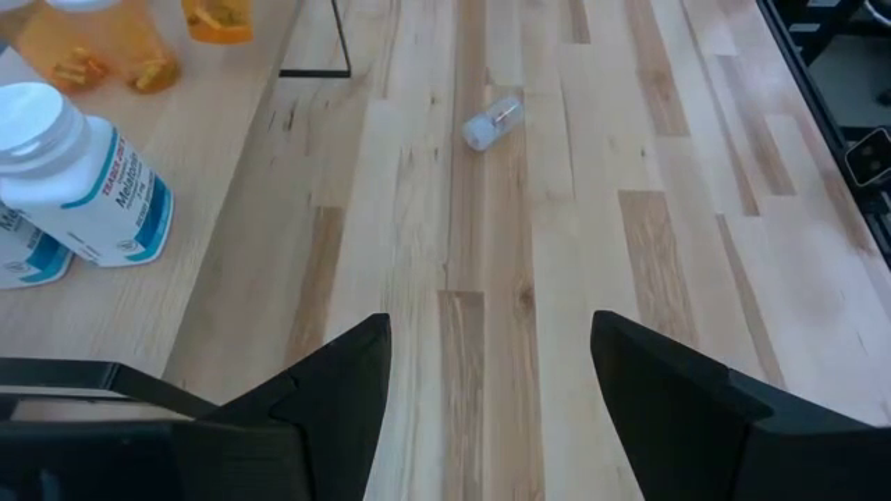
Which one, the white cap at pixel [38, 113] or the small white bottle at pixel [483, 130], is farther from the gripper's fingertips?
Answer:
the small white bottle
Would reaching the orange bottle at pixel [38, 34] require the gripper fingertips to move farther than 80 centimetres in a straight line?
Answer:
no
